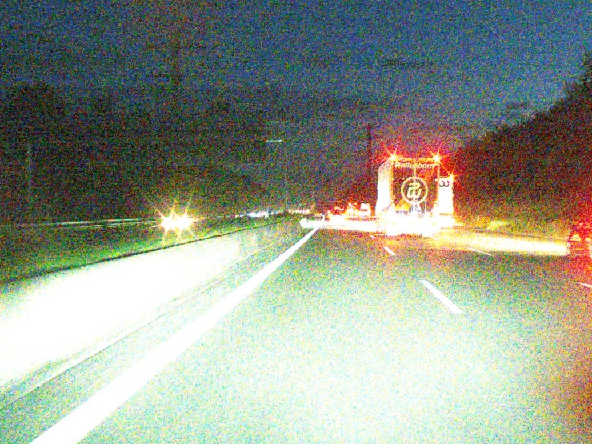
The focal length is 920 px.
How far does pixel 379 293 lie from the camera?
680 inches

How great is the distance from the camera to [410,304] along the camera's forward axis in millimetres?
15400

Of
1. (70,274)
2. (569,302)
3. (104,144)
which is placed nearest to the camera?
(70,274)

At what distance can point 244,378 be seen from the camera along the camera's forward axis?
28.0 ft

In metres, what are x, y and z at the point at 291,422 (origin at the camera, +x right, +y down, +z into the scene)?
(-0.03, 1.40, 6.84)

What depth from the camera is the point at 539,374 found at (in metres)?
8.88

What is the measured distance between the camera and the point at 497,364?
30.4 ft

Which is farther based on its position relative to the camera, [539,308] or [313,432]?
[539,308]

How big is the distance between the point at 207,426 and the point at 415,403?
1787 mm

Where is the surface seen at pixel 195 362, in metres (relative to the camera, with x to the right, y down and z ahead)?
(-1.02, 1.36, 9.53)

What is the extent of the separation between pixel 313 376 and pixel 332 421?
1.84 meters

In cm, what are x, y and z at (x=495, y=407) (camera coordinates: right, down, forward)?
(160, 142, 732)

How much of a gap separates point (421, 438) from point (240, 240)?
22236mm

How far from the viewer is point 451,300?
52.8 ft

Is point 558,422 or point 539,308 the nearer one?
point 558,422

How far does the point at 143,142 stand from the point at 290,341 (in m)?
68.6

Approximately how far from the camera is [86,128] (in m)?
78.1

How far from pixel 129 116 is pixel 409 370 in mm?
72570

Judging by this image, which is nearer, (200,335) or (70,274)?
(70,274)

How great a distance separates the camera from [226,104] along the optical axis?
79.2 metres

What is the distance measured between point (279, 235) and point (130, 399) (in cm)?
3777

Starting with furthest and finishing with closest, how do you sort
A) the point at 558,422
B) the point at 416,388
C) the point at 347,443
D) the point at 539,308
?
1. the point at 539,308
2. the point at 416,388
3. the point at 558,422
4. the point at 347,443

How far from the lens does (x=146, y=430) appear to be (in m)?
6.71
